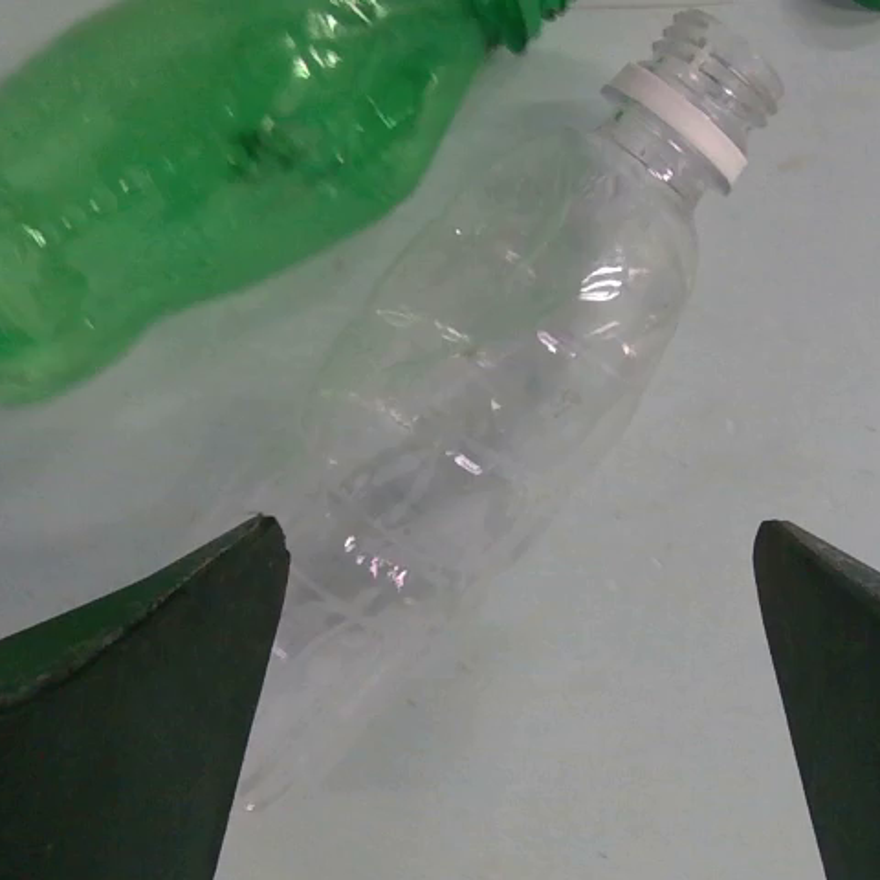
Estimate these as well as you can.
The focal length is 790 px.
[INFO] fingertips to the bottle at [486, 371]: 6 centimeters.
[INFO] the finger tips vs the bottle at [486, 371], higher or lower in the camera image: Lower.
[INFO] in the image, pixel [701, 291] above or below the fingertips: Above.
